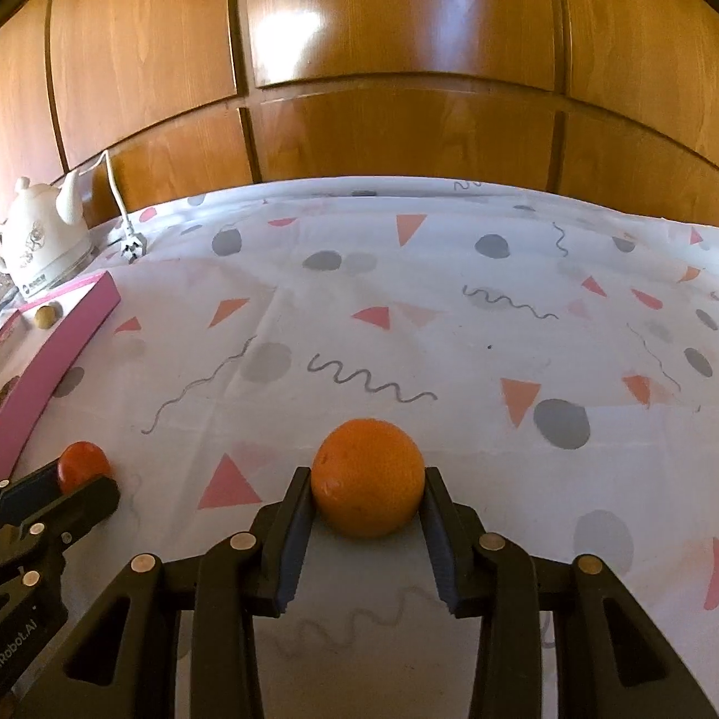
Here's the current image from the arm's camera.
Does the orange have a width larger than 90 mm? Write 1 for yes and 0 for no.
0
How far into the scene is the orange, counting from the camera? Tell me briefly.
The orange sits about 97 mm away.
